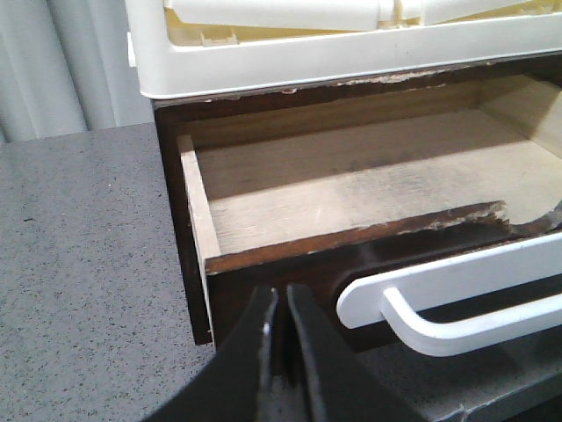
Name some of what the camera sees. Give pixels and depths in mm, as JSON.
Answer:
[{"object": "white plastic crate", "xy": [352, 49], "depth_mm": 290}, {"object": "drawer", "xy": [352, 235], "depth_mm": 183}, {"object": "white handle", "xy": [457, 291], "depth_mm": 204}]

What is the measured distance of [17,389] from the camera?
333 millimetres

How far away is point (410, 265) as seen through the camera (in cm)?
19.5

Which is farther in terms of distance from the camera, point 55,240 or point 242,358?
point 55,240

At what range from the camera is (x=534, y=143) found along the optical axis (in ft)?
1.286

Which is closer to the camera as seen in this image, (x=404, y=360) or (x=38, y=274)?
(x=404, y=360)

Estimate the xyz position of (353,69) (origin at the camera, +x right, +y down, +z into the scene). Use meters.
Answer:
(0.049, -0.084, 0.296)

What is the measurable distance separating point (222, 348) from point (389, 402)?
30 millimetres

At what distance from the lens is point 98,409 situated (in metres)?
0.318

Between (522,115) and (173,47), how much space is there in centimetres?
32.4

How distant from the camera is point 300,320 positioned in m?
0.087

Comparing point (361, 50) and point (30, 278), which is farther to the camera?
point (30, 278)

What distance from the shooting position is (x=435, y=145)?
1.306 ft

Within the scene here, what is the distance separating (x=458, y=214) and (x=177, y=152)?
173mm

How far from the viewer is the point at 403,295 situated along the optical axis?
19.6 centimetres

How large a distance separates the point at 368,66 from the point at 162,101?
14.0 cm

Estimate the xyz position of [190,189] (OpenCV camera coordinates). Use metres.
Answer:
(-0.052, -0.001, 0.248)

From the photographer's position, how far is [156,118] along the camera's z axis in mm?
262
